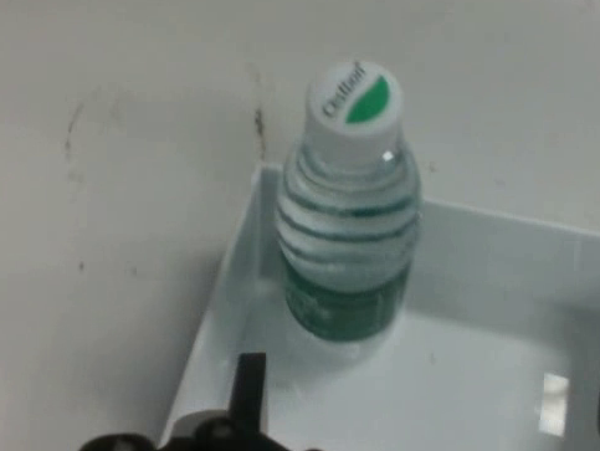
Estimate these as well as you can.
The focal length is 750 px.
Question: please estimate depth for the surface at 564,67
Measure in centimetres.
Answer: Close to 48.3 centimetres.

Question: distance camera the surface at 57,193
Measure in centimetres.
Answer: The surface at 57,193 sits about 44.9 centimetres away.

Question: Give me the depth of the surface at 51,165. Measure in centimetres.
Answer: It's about 45.8 centimetres away.

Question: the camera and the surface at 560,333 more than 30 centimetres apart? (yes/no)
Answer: yes

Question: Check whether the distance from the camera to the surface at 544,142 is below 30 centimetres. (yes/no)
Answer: no

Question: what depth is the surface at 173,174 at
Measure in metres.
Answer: The surface at 173,174 sits about 0.453 metres away.

